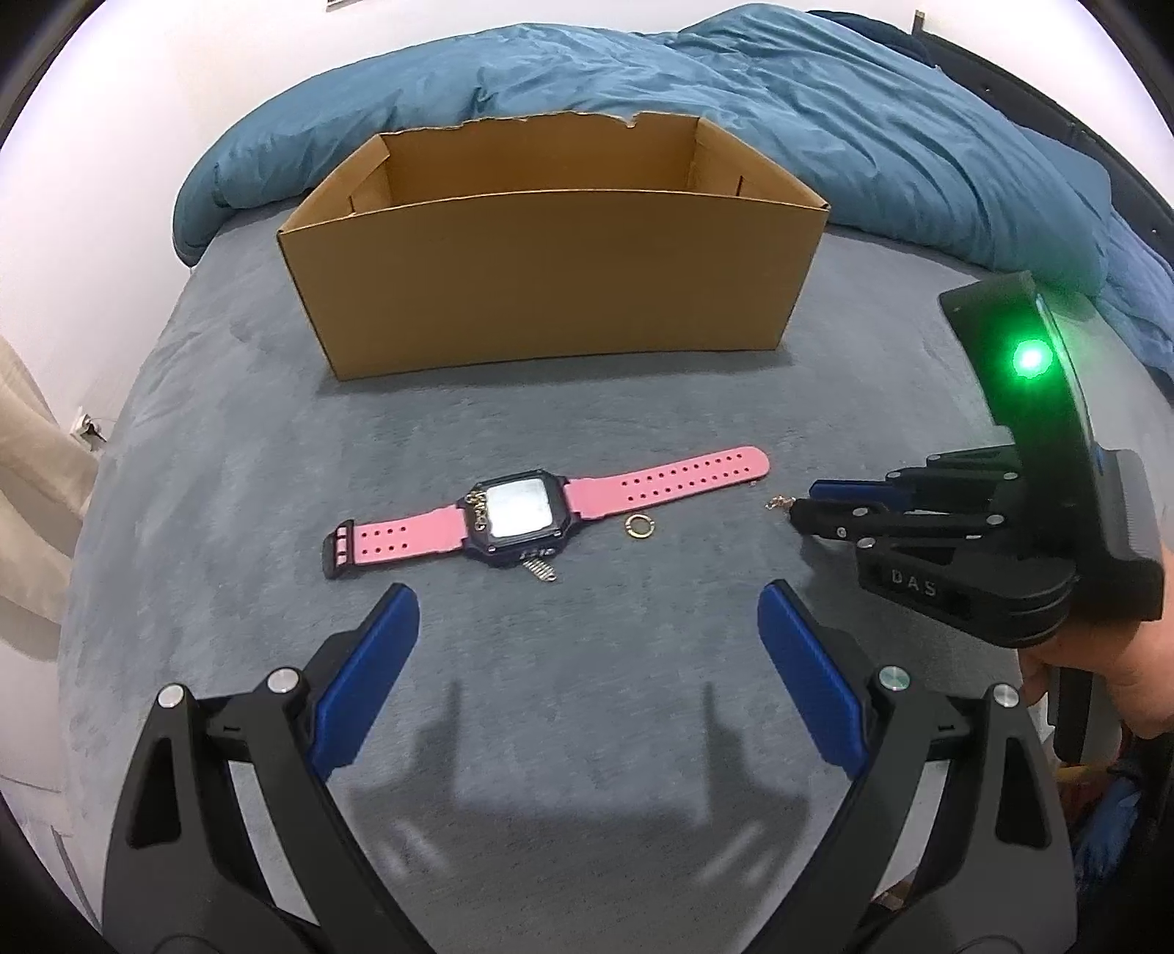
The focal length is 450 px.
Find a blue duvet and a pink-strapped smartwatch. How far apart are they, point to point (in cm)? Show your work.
Blue duvet: pixel (910, 157), depth ≈ 33.5 cm
Pink-strapped smartwatch: pixel (515, 518), depth ≈ 20.1 cm
Gap in the image plane ≈ 57.1 cm
Depth gap = 33.5 - 20.1 = 13.4 cm
Distance = sqrt(gap in the image plane^2 + depth gap^2) = sqrt(57.1^2 + 13.4^2) = 58.7 cm
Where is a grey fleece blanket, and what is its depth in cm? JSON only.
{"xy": [588, 763], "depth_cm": 14.8}
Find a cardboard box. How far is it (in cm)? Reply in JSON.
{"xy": [560, 233], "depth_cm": 20.1}
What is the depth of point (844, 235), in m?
0.40
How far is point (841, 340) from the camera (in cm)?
29.7
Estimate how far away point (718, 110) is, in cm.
37.4
